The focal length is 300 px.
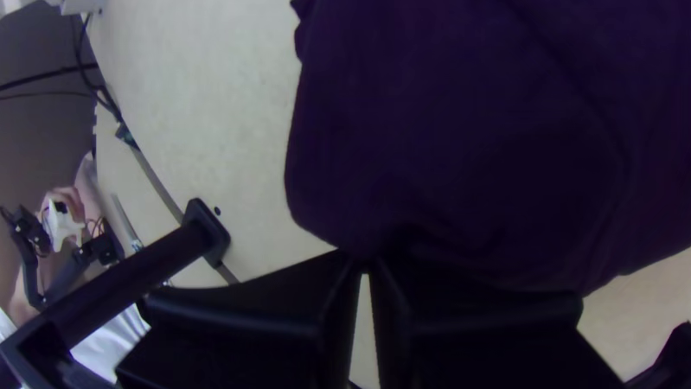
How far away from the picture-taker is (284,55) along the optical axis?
0.431ft

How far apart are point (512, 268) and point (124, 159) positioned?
1.185 ft

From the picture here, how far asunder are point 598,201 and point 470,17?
0.096 meters

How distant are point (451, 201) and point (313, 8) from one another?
103 mm

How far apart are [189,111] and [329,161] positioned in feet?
0.391

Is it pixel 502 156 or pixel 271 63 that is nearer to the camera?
pixel 502 156

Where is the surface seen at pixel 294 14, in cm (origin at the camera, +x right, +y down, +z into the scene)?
(-2.6, -8.4, 12.1)

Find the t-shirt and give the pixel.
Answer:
(505, 130)

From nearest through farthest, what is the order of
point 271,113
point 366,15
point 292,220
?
point 366,15 < point 271,113 < point 292,220

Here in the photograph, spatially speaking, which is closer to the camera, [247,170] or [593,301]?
[593,301]

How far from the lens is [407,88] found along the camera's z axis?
4.30 inches

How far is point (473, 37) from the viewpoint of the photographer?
0.093 meters

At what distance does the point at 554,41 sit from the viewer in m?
0.081

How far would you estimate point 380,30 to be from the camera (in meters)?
0.103

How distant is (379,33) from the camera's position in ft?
0.341

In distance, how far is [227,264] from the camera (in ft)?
0.731

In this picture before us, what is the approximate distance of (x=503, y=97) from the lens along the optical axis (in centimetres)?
9.7

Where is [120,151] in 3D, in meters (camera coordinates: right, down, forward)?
(-0.255, -0.042, 0.262)
